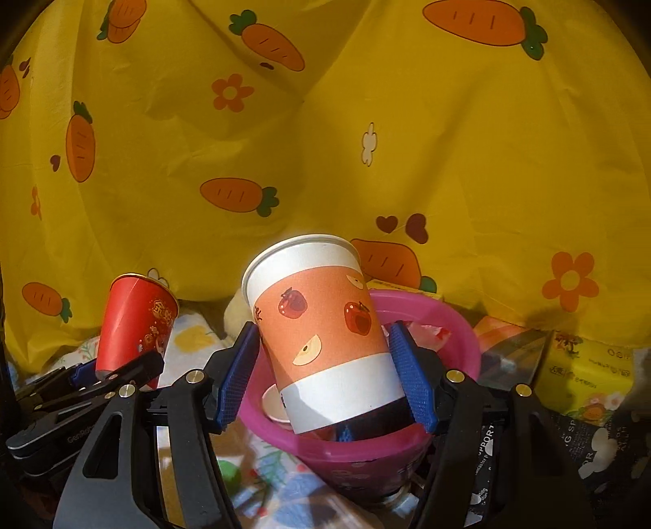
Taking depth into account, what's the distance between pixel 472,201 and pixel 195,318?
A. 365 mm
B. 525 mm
B. 525 mm

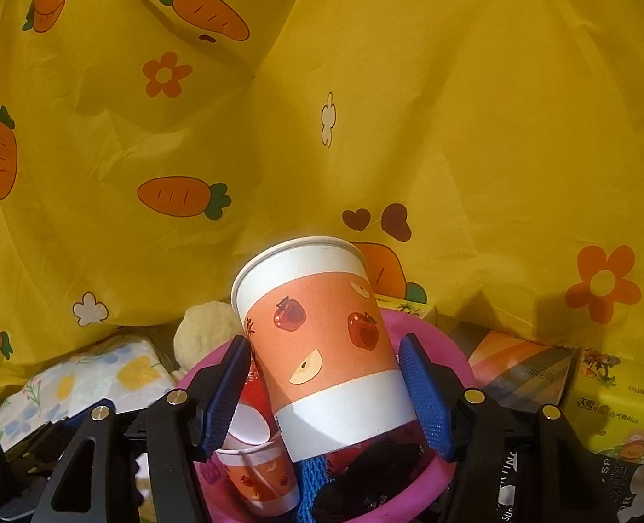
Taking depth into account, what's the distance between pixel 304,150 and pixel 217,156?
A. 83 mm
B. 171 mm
B. 171 mm

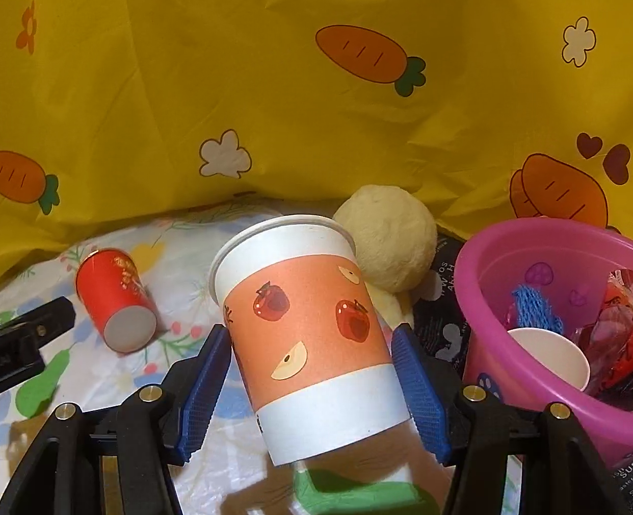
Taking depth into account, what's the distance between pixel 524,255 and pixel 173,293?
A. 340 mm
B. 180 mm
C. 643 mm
A. 340 mm

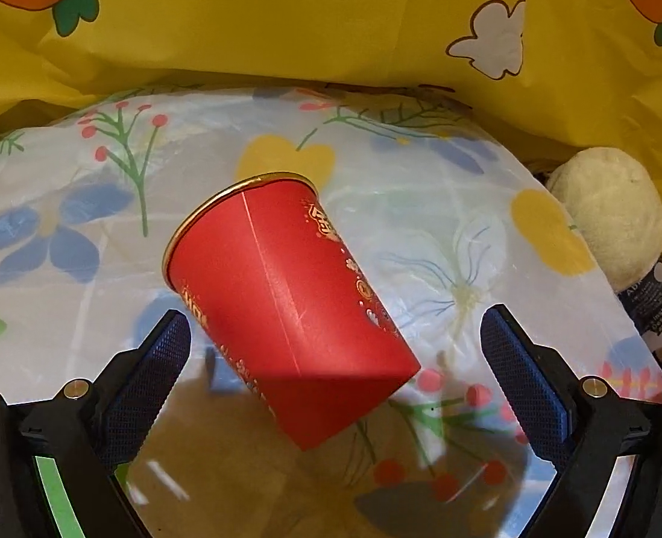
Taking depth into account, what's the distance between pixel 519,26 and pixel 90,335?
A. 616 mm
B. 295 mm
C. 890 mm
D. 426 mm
B. 295 mm

